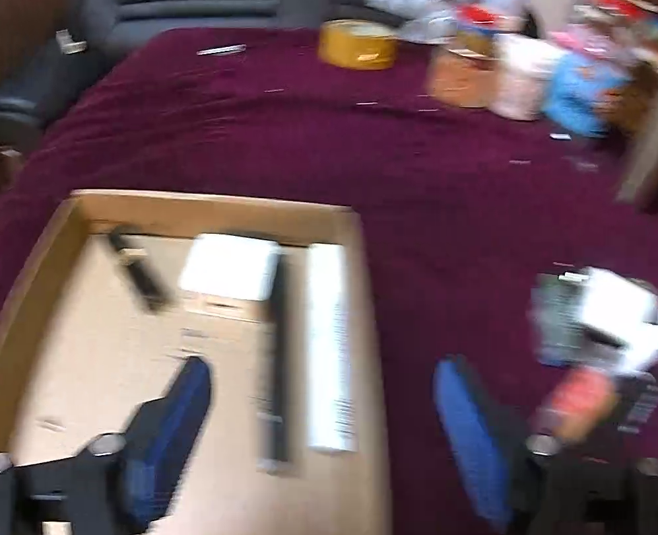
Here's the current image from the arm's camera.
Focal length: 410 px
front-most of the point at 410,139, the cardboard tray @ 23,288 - the cardboard tray @ 23,288
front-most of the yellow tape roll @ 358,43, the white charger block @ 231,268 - the white charger block
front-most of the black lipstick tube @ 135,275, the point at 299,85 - the black lipstick tube @ 135,275
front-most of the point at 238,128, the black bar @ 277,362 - the black bar @ 277,362
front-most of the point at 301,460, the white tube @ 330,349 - the point at 301,460
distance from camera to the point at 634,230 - 37.3 cm
